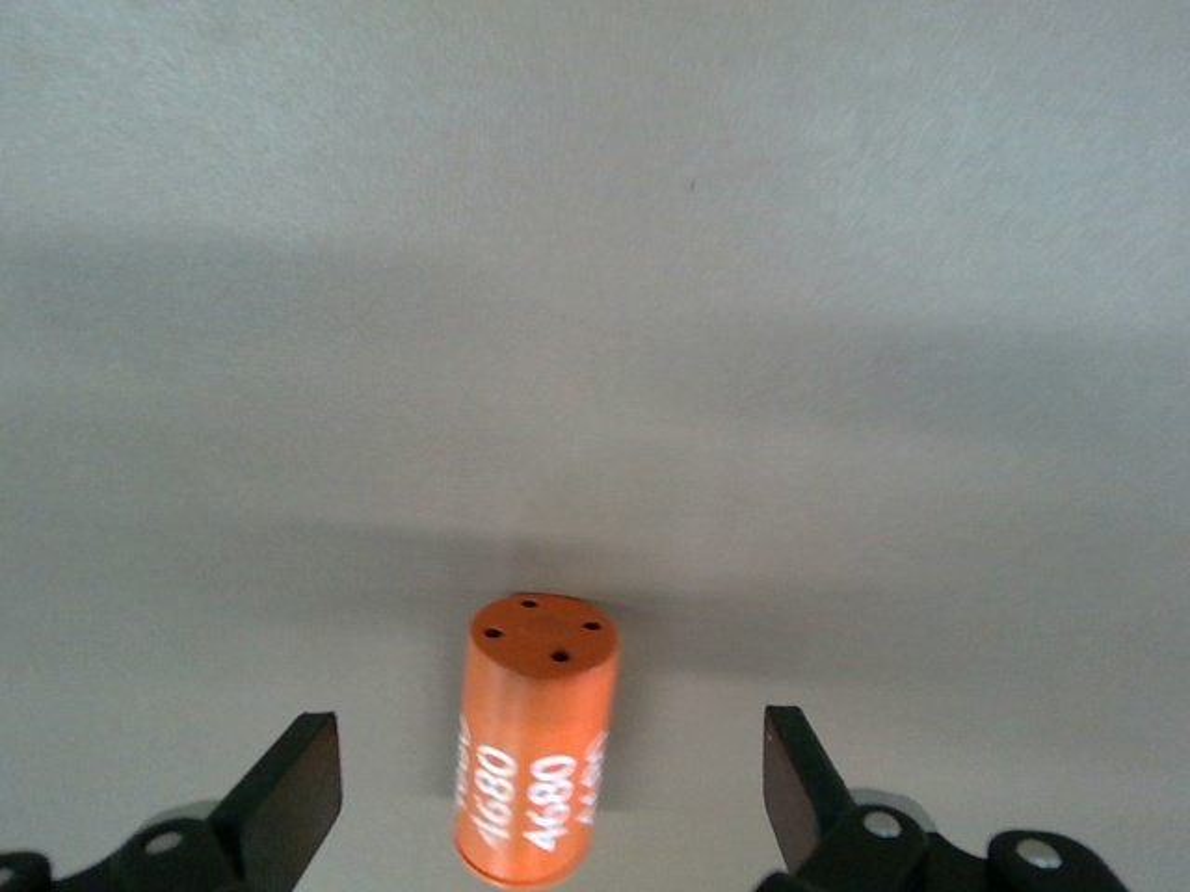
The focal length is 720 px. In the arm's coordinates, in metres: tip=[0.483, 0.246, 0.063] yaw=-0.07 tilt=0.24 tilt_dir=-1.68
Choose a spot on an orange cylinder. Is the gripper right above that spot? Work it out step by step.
Orange cylinder: at (543, 651)
Where the gripper would land: (570, 574)
Error right in the picture ≈ -0.006 m
Error up in the picture ≈ -0.009 m
Picture right, in the arm's axes = (cos(yaw), sin(yaw)) = (cos(-0.07), sin(-0.07)) = (0.998, -0.070)
Picture up, in the arm's axes = (-sin(yaw), cos(yaw)) = (0.070, 0.998)
Move = error right × picture right + error up × picture up = -0.006 × (0.998, -0.070) + (-0.009) × (0.070, 0.998) = (-0.007, -0.009) m
Goal = tip + move = (0.483, 0.246) + (-0.007, -0.009) = (0.476, 0.237) m
Length of the move = √((-0.007)² + (-0.009)²) = 0.011 m
Lined up (within 0.02 m)? 0.011 < 0.02, so yes
